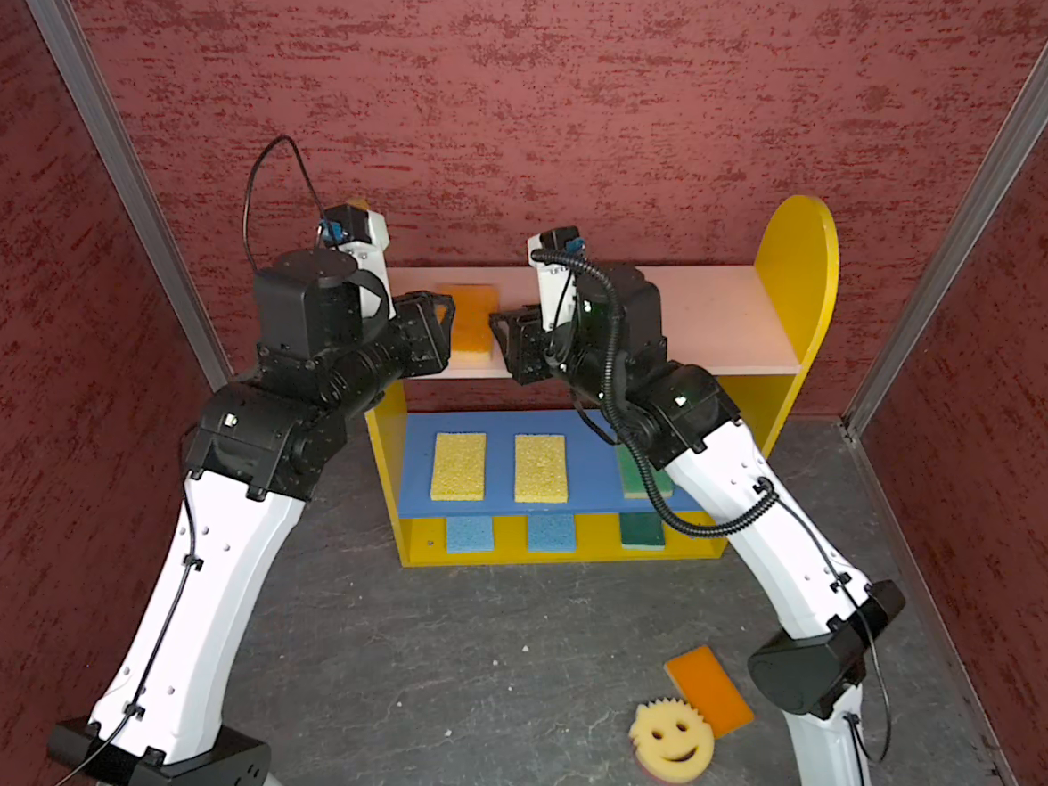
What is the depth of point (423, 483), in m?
0.946
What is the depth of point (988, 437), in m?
0.933
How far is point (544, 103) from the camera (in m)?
0.832
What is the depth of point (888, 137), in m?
0.873
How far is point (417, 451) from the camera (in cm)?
98.8
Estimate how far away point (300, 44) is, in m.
0.788
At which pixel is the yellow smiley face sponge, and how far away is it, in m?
(669, 740), 0.825 m
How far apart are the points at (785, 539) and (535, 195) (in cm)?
64.1
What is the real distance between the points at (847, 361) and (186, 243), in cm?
113.6
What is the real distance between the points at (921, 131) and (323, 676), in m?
1.111
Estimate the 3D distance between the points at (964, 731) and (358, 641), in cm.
84.9
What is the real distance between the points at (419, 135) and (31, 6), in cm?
45.0
